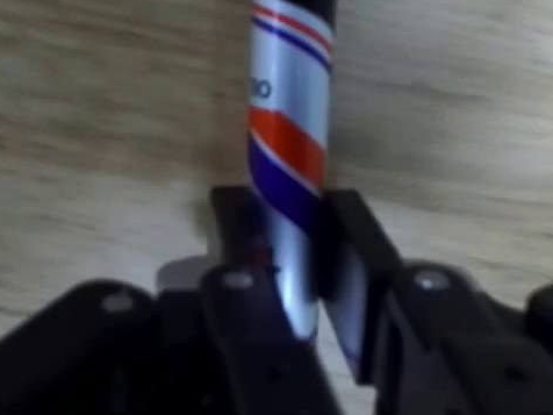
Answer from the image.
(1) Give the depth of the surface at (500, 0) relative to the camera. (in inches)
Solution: Around 7.2 inches.
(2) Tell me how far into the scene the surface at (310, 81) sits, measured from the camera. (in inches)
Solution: Around 6.3 inches.
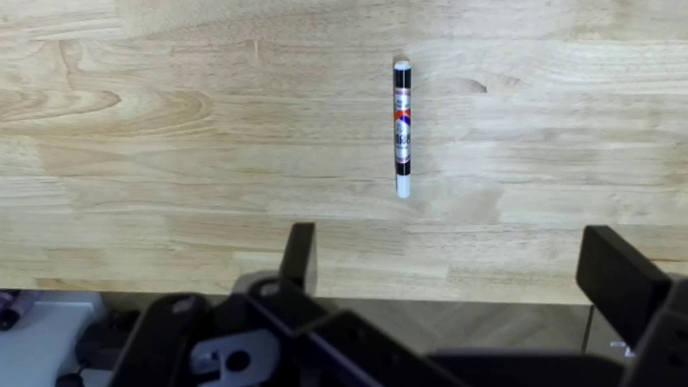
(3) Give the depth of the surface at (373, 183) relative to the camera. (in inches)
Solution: Around 21.3 inches.
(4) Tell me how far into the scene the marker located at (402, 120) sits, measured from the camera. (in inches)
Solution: Around 19.0 inches.
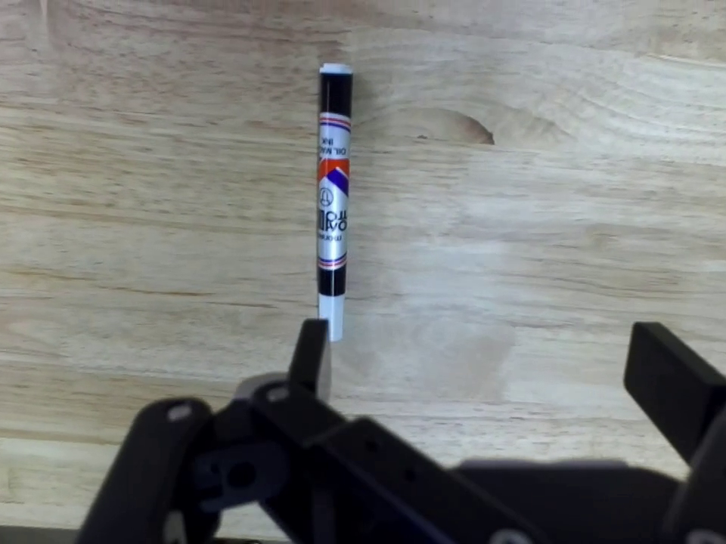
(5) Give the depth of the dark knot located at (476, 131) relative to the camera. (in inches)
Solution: Around 11.3 inches.
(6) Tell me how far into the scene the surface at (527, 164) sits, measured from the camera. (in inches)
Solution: Around 11.5 inches.
